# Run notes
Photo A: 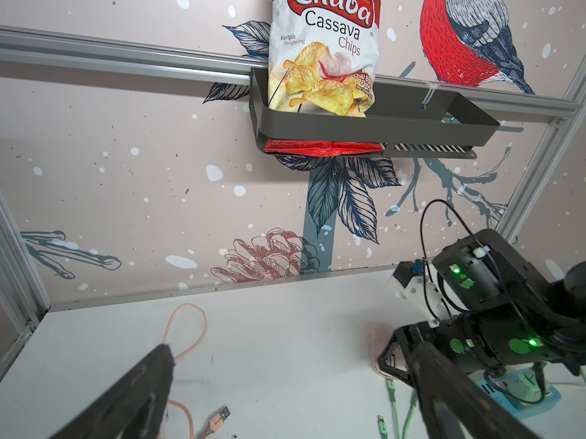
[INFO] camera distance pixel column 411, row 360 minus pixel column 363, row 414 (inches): -10.9
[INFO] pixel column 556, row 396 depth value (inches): 15.7
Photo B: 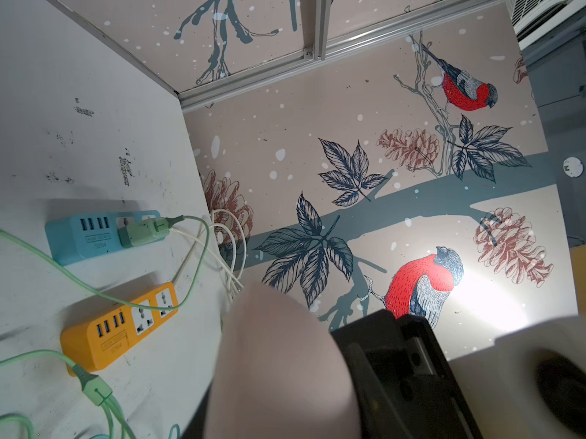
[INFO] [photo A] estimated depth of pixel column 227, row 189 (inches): 19.8
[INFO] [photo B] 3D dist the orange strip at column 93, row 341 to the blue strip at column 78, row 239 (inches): 4.0
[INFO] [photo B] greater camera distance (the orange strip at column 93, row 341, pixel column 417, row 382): orange strip at column 93, row 341
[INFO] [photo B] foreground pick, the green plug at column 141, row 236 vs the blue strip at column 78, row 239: blue strip
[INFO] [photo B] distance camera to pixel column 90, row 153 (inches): 13.5
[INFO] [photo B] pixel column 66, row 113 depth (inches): 12.6
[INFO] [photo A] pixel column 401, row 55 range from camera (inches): 18.9
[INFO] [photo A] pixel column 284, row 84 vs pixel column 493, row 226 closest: pixel column 284, row 84
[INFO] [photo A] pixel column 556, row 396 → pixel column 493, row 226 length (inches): 19.6
